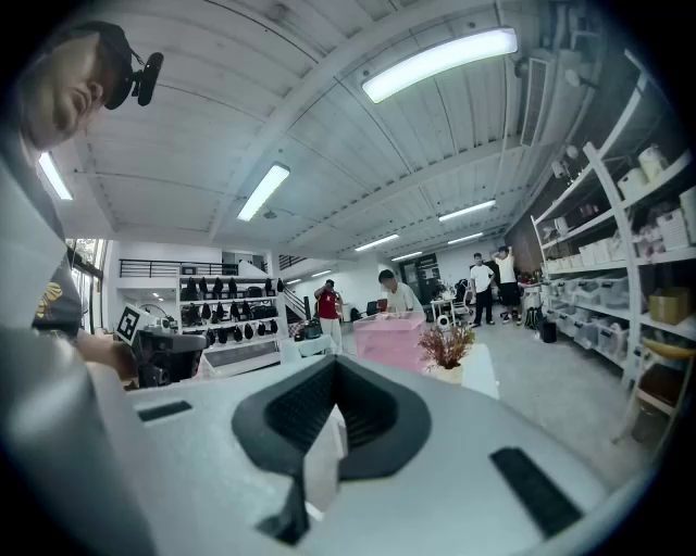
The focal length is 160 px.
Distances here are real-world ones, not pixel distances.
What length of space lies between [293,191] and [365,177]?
1123 millimetres

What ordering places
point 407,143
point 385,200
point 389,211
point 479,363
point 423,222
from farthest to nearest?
point 423,222, point 389,211, point 385,200, point 407,143, point 479,363

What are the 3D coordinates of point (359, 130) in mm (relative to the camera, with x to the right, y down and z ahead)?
(223, -1581, 1418)

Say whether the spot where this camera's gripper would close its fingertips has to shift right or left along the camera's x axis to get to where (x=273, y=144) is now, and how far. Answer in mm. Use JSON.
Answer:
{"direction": "left", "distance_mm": 701}

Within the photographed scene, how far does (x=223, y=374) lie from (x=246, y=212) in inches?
102.46

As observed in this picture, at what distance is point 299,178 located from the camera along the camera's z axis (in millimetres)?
2054

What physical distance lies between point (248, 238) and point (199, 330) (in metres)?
2.261

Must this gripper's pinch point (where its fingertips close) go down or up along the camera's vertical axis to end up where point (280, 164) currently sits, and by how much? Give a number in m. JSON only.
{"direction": "up", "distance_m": 1.153}

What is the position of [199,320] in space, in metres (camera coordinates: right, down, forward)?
(-2.207, 0.703, 2.094)

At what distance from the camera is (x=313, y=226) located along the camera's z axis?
3555 millimetres

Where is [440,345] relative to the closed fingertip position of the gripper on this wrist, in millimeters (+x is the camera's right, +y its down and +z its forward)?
(376, 198, 404)

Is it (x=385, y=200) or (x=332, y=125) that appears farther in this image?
(x=385, y=200)

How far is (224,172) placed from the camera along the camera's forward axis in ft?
5.186

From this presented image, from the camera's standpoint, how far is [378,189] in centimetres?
252.6

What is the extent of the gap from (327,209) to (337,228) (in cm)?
93.2

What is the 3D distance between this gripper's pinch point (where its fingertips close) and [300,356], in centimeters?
229.8

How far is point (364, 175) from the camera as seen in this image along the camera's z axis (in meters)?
2.165

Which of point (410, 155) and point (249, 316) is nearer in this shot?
point (410, 155)

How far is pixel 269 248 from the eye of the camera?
381.6cm

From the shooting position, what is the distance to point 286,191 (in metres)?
2.267

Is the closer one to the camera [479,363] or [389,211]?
[479,363]

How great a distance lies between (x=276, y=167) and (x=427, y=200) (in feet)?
9.696

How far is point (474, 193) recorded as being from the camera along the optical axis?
8.781 ft

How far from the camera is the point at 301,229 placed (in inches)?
142.13

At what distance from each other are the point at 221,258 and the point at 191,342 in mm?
9383

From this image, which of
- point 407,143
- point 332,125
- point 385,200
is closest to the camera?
point 332,125

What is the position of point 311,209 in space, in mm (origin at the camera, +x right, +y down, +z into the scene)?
(-500, -1247, 2863)
